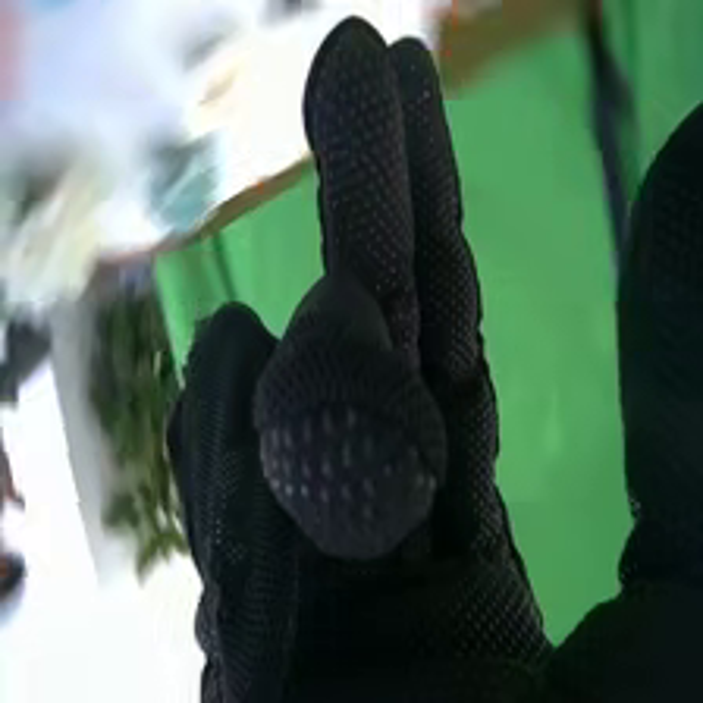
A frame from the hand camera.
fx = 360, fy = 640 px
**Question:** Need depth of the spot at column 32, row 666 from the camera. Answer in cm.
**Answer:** Approximately 240.1 centimetres.

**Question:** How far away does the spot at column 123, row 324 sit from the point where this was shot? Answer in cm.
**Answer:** Maybe 262.0 centimetres.

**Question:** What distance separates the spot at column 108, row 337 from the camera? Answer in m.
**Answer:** 2.600 metres from the camera.

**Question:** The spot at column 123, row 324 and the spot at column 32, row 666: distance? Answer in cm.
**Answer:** My estimate is 141.7 centimetres.

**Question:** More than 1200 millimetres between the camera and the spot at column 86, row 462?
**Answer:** Yes.

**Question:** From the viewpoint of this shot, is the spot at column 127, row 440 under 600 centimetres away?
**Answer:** Yes.

